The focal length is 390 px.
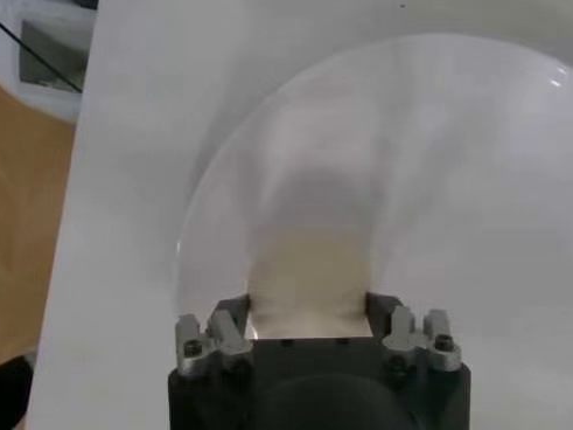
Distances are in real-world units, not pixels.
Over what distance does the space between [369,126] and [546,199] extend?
123 millimetres

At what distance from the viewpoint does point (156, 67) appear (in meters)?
0.263

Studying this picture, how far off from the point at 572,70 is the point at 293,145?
167 mm

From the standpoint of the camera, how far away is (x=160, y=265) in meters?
0.266

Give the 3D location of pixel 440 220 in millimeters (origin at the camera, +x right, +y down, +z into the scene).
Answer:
(100, 3, 246)

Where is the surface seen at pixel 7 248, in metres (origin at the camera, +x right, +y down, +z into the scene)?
(-0.779, 0.093, 1.086)

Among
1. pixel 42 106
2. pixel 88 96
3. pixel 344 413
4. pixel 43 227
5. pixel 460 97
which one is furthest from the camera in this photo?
pixel 43 227

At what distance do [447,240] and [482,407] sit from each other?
0.114 meters

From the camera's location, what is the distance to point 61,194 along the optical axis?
1.060 m

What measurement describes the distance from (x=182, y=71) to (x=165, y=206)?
91 millimetres

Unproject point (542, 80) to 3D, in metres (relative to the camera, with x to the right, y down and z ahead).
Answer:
(0.151, -0.080, 0.222)

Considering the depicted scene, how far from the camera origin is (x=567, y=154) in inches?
9.14

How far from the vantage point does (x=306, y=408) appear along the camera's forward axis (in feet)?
0.410

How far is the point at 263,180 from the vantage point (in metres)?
0.243

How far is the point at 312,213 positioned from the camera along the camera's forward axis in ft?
0.820

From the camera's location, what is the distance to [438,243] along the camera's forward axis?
247 millimetres

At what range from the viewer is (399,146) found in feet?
0.799

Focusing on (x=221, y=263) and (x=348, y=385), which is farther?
(x=221, y=263)

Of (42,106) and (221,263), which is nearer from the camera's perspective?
(221,263)

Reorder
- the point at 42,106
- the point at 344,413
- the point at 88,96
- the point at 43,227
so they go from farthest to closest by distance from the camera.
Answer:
the point at 43,227 > the point at 42,106 > the point at 88,96 > the point at 344,413

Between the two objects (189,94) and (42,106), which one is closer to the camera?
(189,94)

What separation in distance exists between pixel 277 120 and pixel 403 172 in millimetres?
86

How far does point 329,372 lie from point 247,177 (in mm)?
133
